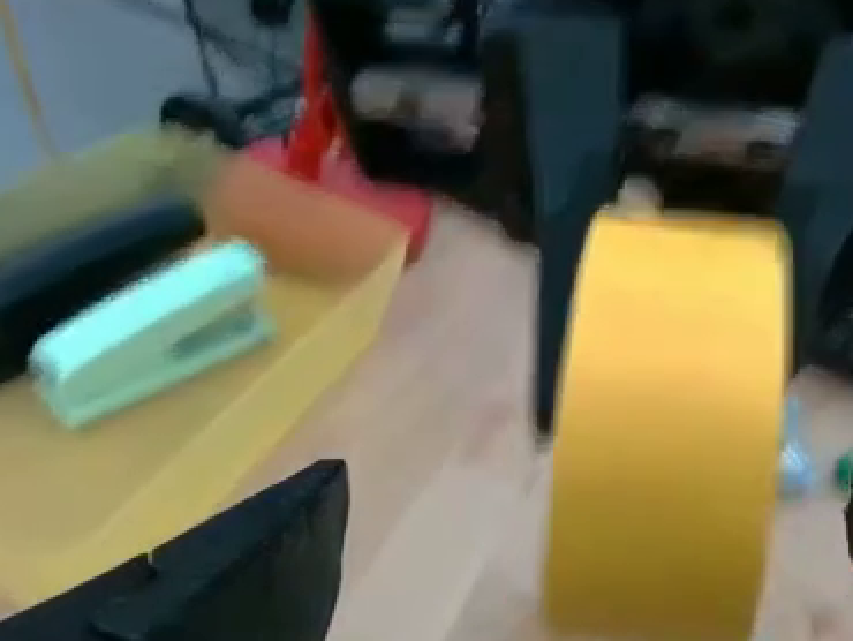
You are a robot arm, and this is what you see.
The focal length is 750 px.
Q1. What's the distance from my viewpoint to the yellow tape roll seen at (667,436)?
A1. About 8.5 centimeters.

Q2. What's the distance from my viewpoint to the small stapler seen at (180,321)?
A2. About 37.4 centimeters.

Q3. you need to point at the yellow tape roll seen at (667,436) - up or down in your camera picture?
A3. Direction: up.

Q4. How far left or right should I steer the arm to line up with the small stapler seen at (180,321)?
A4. Something like 18.3 centimeters to the left.

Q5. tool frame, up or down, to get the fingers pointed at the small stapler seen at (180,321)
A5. Move the gripper down.

